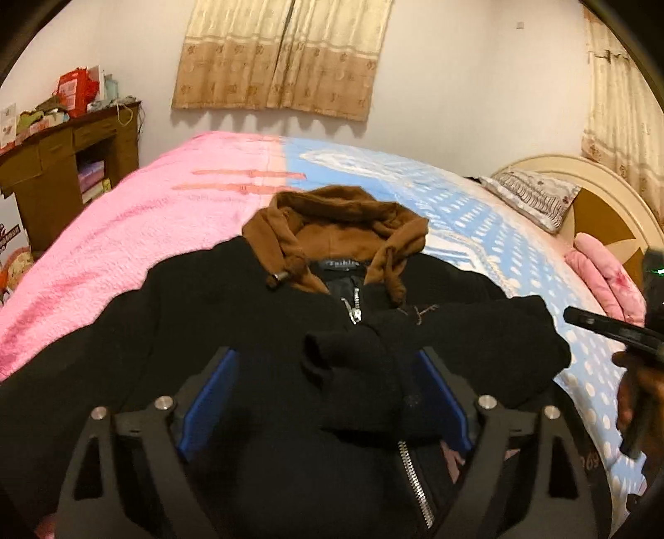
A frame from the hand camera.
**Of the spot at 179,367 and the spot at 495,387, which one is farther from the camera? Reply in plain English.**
The spot at 495,387 is farther.

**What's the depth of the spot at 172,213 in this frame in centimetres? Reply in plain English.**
It's about 31.2cm away.

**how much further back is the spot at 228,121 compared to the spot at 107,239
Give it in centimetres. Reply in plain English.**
124.8cm more distance.

